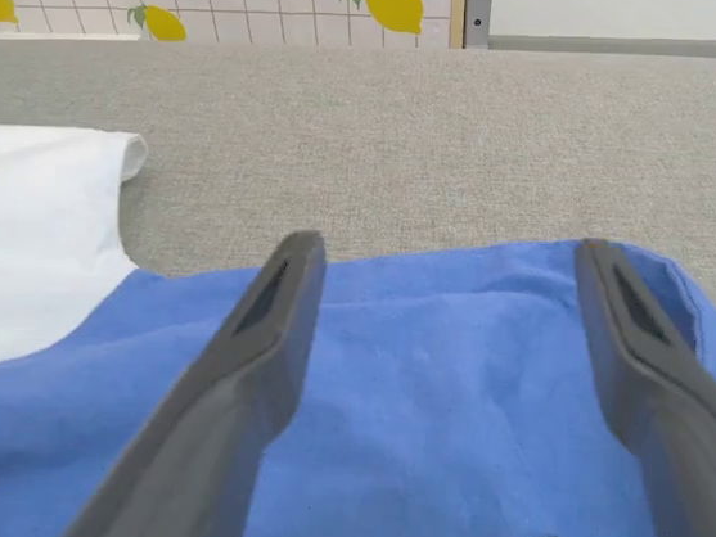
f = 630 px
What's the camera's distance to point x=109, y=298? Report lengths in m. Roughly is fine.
0.23
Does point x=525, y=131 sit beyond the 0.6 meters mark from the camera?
no
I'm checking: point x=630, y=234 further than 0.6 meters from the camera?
no
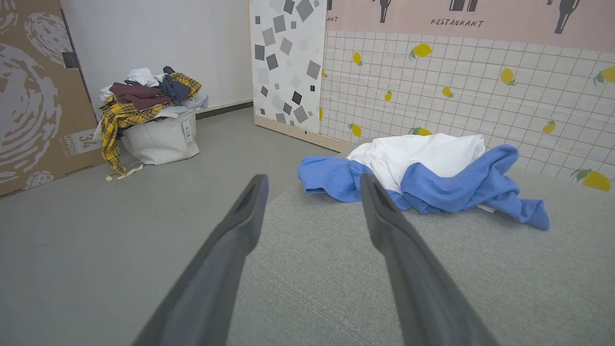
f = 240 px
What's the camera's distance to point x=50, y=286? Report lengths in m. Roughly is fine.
0.62
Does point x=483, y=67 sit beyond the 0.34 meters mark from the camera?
yes
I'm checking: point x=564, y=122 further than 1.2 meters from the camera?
no
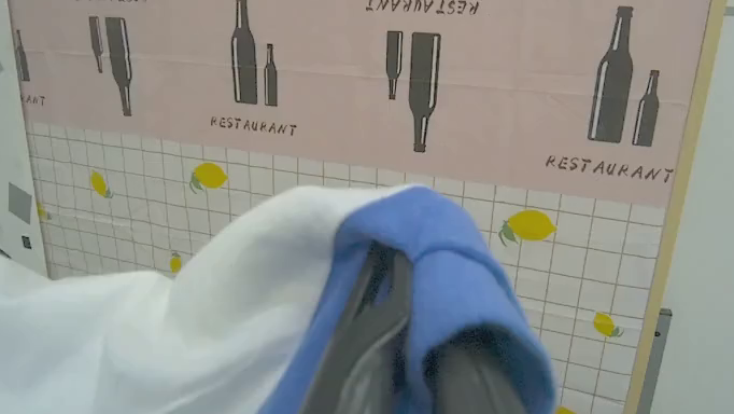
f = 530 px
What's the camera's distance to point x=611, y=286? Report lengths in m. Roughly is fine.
0.79
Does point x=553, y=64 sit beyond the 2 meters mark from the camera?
no
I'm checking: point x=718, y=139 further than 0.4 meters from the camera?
yes
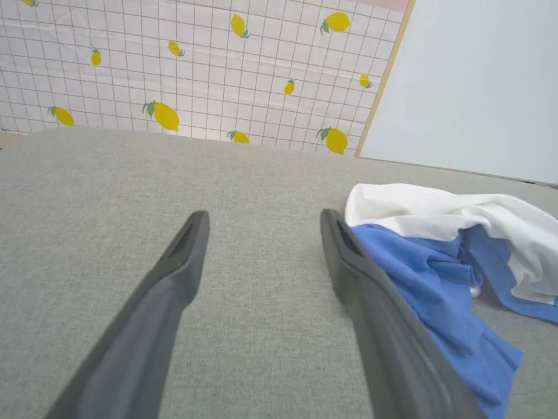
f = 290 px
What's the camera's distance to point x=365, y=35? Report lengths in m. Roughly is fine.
0.83
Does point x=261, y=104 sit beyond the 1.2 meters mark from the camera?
no
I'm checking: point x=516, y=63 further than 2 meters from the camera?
no
